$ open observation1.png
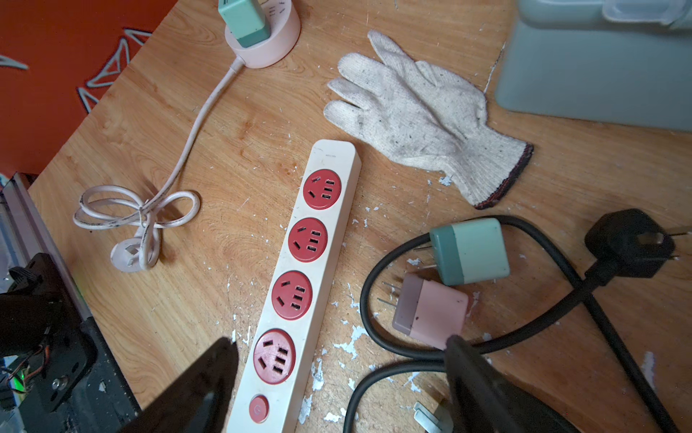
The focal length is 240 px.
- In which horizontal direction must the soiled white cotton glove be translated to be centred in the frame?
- left
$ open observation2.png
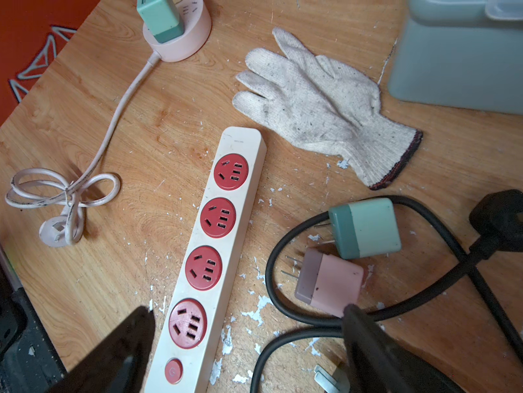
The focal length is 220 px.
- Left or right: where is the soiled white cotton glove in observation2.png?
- right
